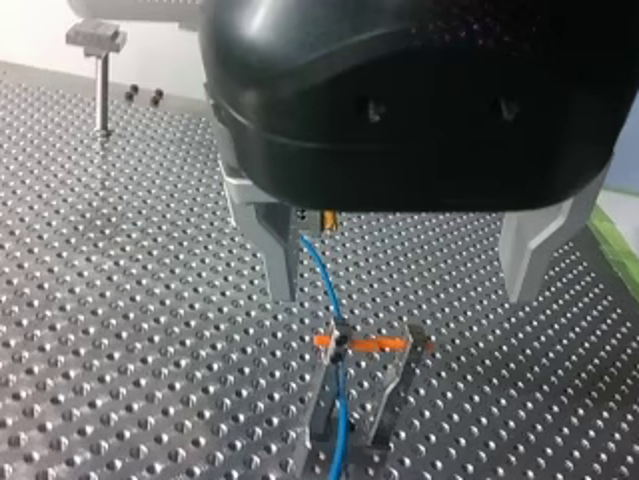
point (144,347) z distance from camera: 15.6 inches.
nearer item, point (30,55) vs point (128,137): Point (128,137).
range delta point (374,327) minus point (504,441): 3.0 inches.
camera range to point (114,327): 16.0 inches.
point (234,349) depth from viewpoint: 16.1 inches.
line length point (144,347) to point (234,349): 2.2 inches.
